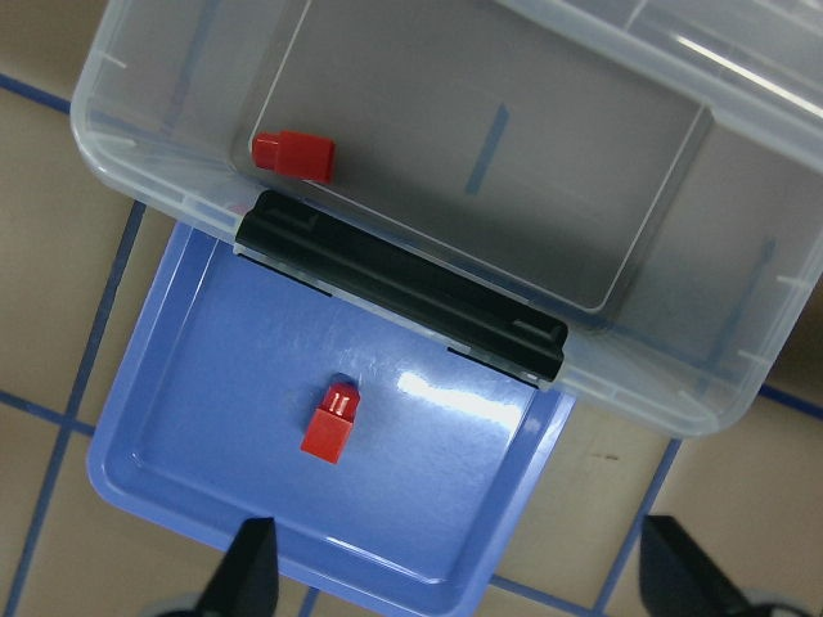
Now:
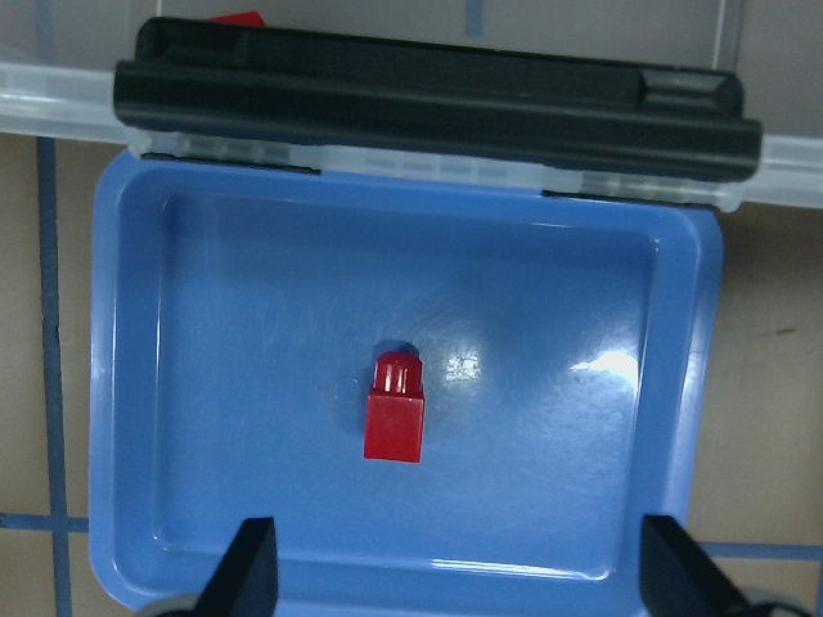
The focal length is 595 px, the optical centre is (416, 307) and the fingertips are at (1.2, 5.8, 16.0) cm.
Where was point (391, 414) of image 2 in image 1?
[327, 426]
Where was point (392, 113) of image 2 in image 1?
[379, 287]
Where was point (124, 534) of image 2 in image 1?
[115, 447]
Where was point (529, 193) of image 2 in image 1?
[440, 345]
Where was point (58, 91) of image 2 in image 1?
[209, 214]
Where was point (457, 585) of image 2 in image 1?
[334, 557]
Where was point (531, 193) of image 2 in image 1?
[441, 346]
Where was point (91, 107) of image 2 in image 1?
[223, 227]
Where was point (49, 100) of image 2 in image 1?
[202, 216]
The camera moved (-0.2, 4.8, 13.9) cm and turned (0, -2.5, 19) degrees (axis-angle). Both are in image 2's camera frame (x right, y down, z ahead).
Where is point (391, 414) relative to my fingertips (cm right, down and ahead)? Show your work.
Match in image 1: (327, 426)
Lens distortion: small
With the camera's turn undone = (327, 426) rotated by (0, 2.5, -19) degrees = (396, 444)
Shift in y = 444 - 414 = 30 px
Pixels from centre = 444 - 307 = 137 px
Depth = (focal length * move down - pixels from centre * move ahead) / shift = (595 * 4.8 - 137 * 13.9) / 30 = (2856 - 1904.3) / 30 = 951.7 / 30 = 31.7 cm
Right of the camera = (x - centre x) * depth / focal length = (391 - 416) * 31.7 / 595 = -1.3 cm
Down from the camera = (y - centre y) * depth / focal length = (414 - 307) * 31.7 / 595 = 5.7 cm
Offset = (right, down, depth) - fingertips = (-1.3, 5.7, 31.7) - (1.2, 5.8, 16.0) = (-2.5, -0.1, 15.7) cm
Between the fingers? no
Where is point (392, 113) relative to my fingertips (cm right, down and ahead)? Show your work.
Match in image 1: (379, 287)
Lens distortion: small
With the camera's turn undone = (379, 287) rotated by (0, 2.5, -19) degrees = (400, 296)
Shift in y = 296 - 113 = 183 px
Pixels from centre = 296 - 307 = -11 px
Depth = (focal length * move down - pixels from centre * move ahead) / shift = (595 * 4.8 - (-11) * 13.9) / 183 = (2856 - (-152.9)) / 183 = 3008.9 / 183 = 16.4 cm
Right of the camera = (x - centre x) * depth / focal length = (392 - 416) * 16.4 / 595 = -0.7 cm
Down from the camera = (y - centre y) * depth / focal length = (113 - 307) * 16.4 / 595 = -5.3 cm
Offset = (right, down, depth) - fingertips = (-0.7, -5.3, 16.4) - (1.2, 5.8, 16.0) = (-1.9, -11.1, 0.4) cm
Between the fingers? no
